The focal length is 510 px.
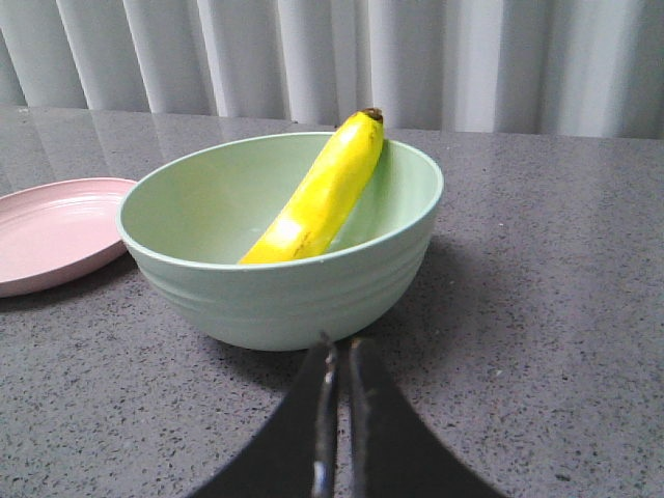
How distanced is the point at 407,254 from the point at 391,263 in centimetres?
1.2

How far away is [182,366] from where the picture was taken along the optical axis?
31.5cm

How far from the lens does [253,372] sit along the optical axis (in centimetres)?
30.6

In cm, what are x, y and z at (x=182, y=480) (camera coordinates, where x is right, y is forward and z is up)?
(-7.3, 24.3, -11.5)

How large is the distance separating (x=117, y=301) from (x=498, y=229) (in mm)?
313

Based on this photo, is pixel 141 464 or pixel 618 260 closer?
pixel 141 464

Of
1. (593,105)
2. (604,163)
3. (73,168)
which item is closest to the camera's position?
(604,163)

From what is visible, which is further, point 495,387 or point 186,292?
point 495,387

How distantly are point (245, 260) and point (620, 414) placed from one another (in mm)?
231

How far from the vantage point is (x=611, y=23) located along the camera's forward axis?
0.56 m

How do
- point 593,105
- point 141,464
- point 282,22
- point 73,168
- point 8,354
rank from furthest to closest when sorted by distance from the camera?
point 282,22
point 73,168
point 593,105
point 8,354
point 141,464

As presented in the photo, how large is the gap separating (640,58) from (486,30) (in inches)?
6.77

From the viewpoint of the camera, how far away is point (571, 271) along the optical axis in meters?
0.37

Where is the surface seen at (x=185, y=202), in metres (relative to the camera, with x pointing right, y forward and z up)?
(-0.109, 0.368, 0.026)

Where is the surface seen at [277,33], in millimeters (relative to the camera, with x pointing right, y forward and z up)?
(-86, 753, 302)

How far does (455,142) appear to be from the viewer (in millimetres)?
640

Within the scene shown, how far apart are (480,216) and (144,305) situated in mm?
293

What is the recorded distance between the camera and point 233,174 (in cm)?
39.5

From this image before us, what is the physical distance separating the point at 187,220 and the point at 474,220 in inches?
9.72

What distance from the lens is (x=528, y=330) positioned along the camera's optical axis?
32.1 centimetres

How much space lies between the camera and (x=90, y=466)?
0.837ft

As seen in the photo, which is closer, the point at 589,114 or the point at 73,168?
the point at 589,114

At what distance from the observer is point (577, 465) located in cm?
23.7
